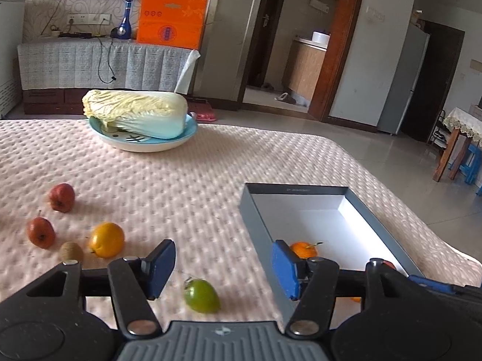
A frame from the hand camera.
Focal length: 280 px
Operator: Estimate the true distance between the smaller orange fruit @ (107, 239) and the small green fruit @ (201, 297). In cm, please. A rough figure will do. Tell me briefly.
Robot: Somewhere around 10 centimeters.
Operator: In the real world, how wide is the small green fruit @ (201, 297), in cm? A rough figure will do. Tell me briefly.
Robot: Something like 3 centimeters.
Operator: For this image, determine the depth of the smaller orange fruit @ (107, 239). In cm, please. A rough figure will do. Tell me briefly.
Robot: It's roughly 24 centimeters from the lens.
